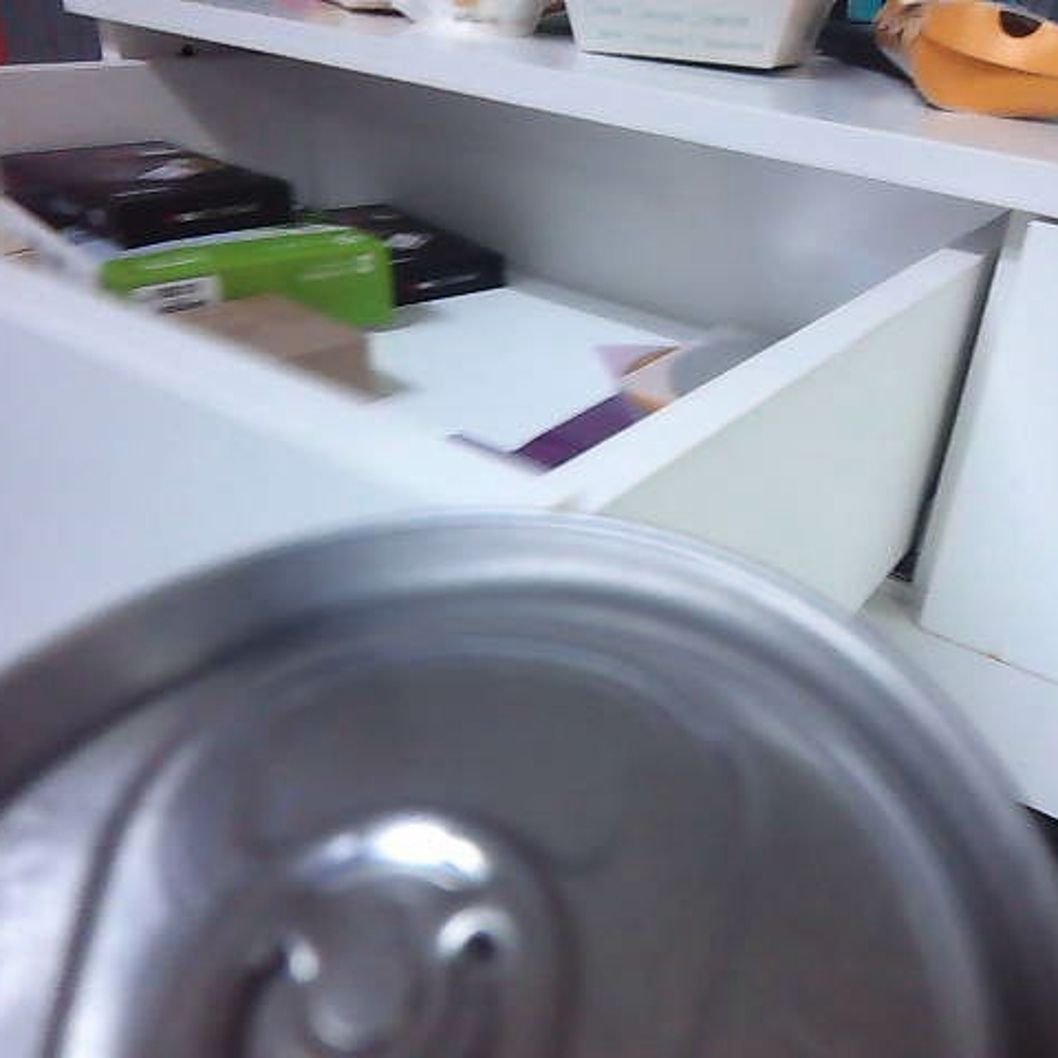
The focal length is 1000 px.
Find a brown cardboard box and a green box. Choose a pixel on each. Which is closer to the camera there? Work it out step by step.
Brown cardboard box: pixel (283, 329), depth ≈ 50.4 cm
Green box: pixel (327, 265), depth ≈ 55.6 cm
Comparison: 50.4 < 55.6
Answer: brown cardboard box
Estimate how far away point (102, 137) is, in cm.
62.1
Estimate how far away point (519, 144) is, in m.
0.626
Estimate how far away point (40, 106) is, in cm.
58.6
